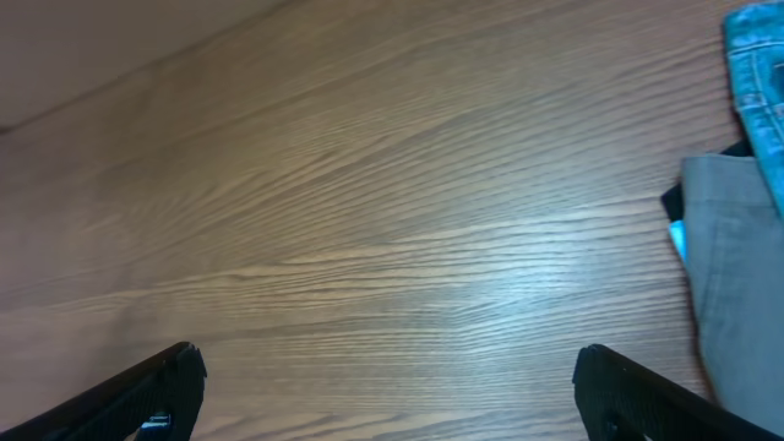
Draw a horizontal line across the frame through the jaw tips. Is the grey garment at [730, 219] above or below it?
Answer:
The grey garment at [730, 219] appears above the jaw tips in the frame.
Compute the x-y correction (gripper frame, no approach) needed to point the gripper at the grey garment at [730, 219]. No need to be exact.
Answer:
It's 236 mm right and 43 mm down.
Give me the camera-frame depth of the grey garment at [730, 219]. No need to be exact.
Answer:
Close to 273 mm.
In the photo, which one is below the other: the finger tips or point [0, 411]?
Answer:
In the photo, point [0, 411] is below the finger tips.
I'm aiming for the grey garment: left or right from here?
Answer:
The grey garment? right.
